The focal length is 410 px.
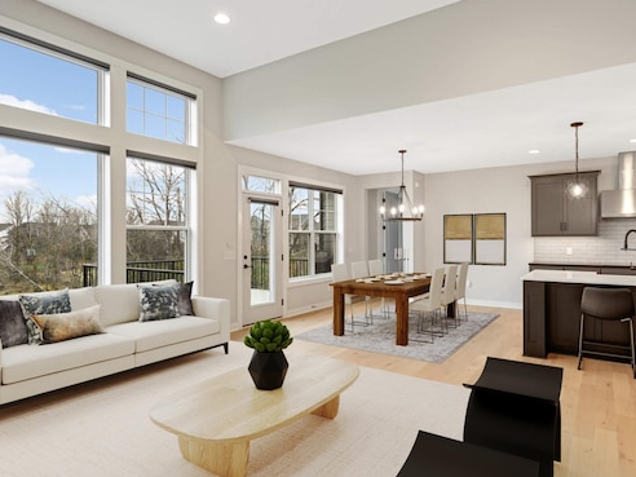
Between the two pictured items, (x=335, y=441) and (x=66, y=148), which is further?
(x=66, y=148)

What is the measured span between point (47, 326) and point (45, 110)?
2.15m

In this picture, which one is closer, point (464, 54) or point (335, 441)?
point (335, 441)

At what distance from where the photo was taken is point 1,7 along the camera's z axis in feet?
12.3

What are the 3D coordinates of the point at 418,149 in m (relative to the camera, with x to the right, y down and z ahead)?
(1.53, -1.35, 6.10)

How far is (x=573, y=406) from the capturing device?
307 cm

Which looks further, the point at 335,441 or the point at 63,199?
the point at 63,199

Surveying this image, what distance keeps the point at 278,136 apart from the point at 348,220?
3230mm

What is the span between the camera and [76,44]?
4.23m

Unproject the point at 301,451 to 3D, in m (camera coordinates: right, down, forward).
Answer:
(-0.09, 1.28, 2.45)

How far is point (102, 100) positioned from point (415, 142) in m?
3.92

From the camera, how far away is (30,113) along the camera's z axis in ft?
12.9

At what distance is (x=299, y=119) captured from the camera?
499cm

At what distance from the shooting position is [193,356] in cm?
447

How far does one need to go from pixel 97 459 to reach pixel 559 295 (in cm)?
449

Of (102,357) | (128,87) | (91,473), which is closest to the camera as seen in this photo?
(91,473)

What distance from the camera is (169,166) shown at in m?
5.26

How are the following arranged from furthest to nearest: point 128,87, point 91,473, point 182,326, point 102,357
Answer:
point 128,87 → point 182,326 → point 102,357 → point 91,473

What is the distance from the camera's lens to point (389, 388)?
3.44m

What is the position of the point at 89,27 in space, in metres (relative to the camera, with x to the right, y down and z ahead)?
(-2.38, -2.21, 4.34)

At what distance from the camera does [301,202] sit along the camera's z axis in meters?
7.29

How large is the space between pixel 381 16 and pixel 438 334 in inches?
151

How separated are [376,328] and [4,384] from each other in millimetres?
4121
